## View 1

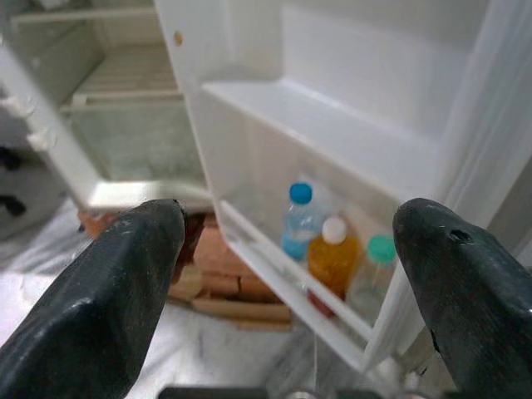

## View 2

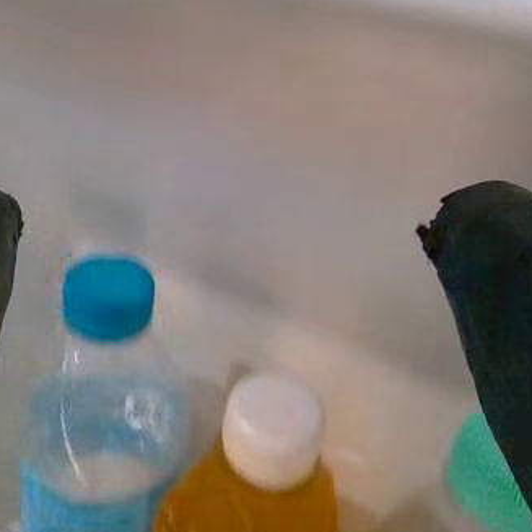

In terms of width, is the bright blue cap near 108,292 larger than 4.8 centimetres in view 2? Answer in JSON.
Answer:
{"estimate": false}
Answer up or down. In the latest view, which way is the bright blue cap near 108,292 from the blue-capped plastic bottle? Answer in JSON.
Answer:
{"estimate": "up"}
